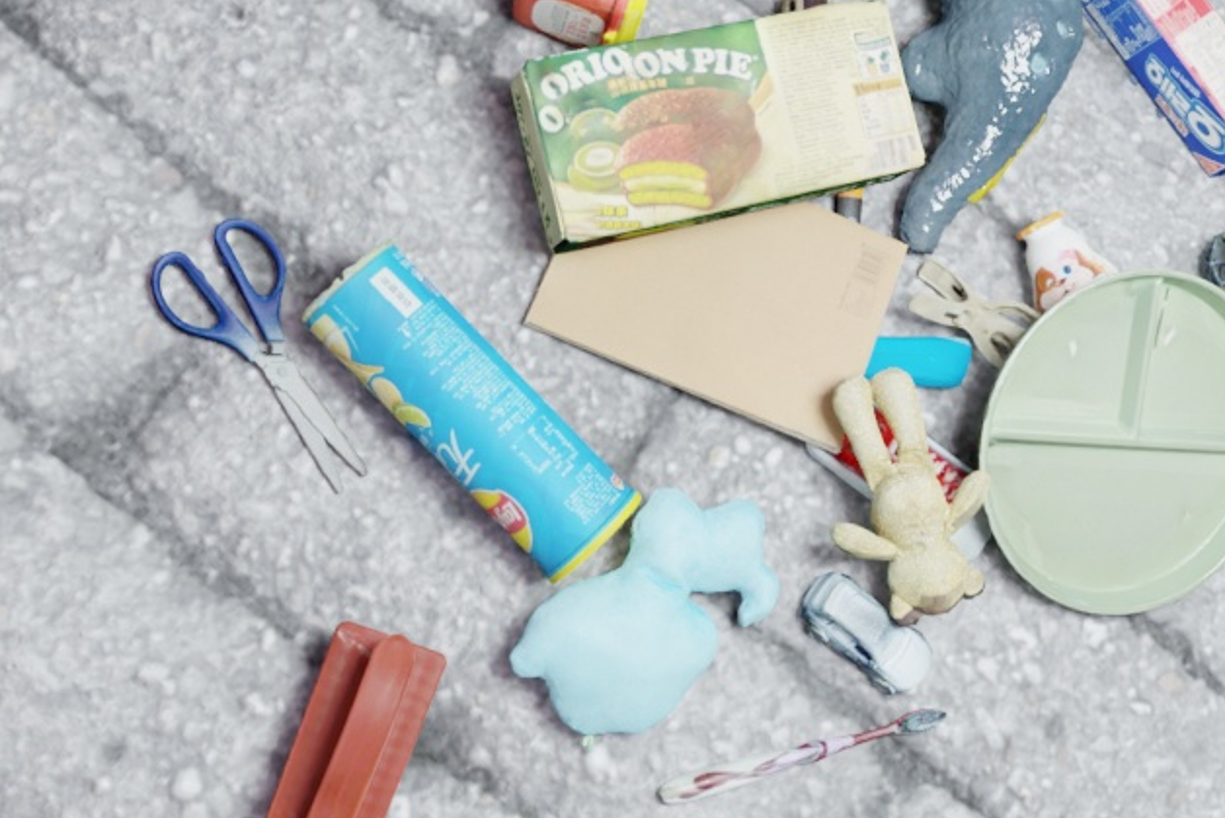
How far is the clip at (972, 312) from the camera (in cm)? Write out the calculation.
Opposite edges: (916, 273), (1027, 329)
Actual size parallel to the image plane ≈ 8.2 cm
Size in pixels = √((1027 - 916)² + (329 - 273)²) = 124 px
Focal length ≈ 1790 px
Depth = focal length × actual size / size in pixels = 1790 × 8.2 / 124 = 118.4 cm
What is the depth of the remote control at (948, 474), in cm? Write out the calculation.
Opposite edges: (805, 447), (987, 545)
Actual size parallel to the image plane ≈ 13.2 cm
Size in pixels = √((987 - 805)² + (545 - 447)²) = 207 px
Depth = focal length × actual size / size in pixels = 1790 × 13.2 / 207 = 114.1 cm
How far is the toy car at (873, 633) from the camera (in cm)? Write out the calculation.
Opposite edges: (807, 588), (925, 681)
Actual size parallel to the image plane ≈ 9.3 cm
Size in pixels = √((925 - 807)² + (681 - 588)²) = 150 px
Depth = focal length × actual size / size in pixels = 1790 × 9.3 / 150 = 111.0 cm
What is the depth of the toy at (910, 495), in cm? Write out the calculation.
Opposite edges: (902, 369), (902, 623)
Actual size parallel to the image plane ≈ 15.6 cm
Size in pixels = 623 - 369 = 254 px
Depth = focal length × actual size / size in pixels = 1790 × 15.6 / 254 = 109.9 cm
